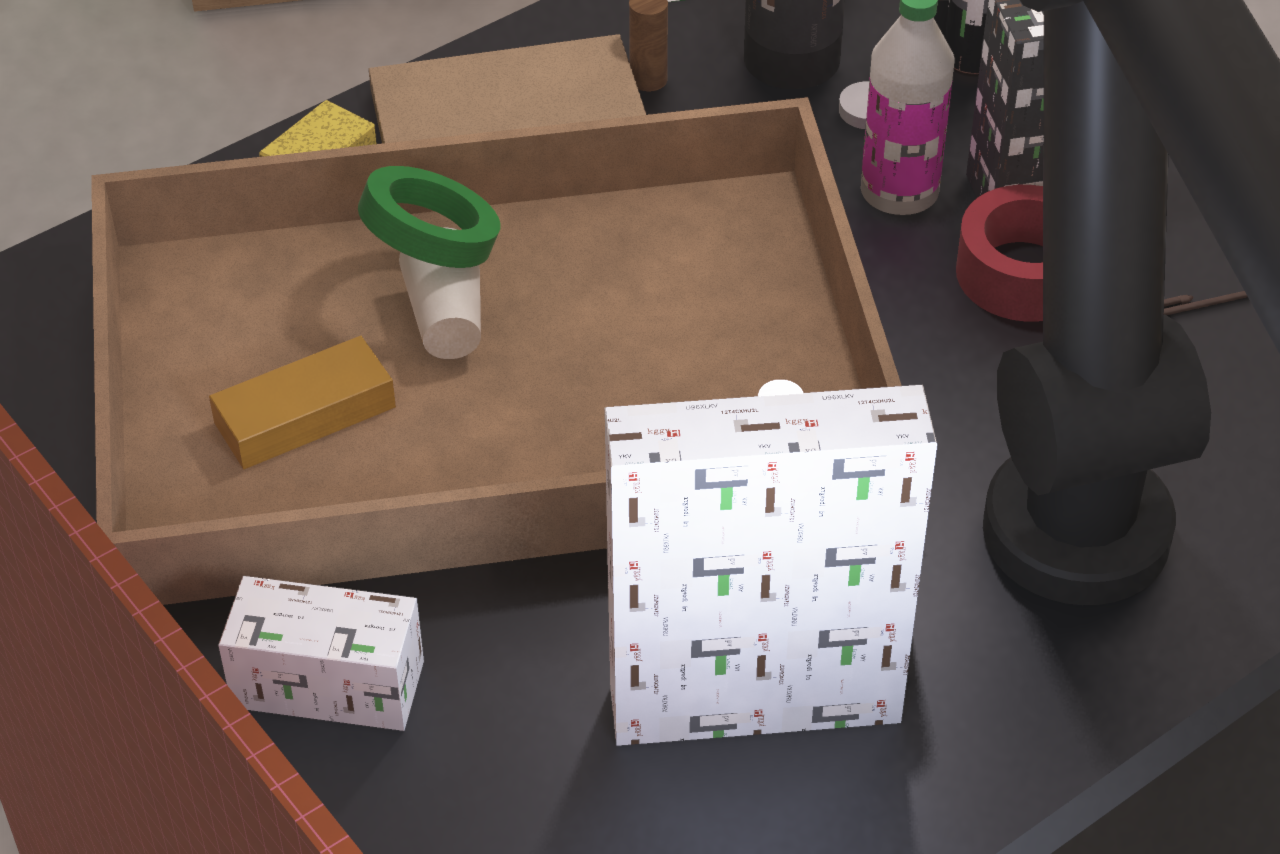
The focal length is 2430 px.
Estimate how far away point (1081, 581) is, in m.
1.759
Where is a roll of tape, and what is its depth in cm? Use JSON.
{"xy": [423, 234], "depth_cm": 189.2}
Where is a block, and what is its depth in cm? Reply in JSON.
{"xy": [302, 401], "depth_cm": 187.6}
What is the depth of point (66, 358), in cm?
195.8
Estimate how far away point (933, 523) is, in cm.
183.7
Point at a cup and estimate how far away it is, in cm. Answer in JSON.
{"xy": [444, 305], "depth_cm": 191.2}
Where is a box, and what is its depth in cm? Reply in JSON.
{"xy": [323, 652], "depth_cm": 166.4}
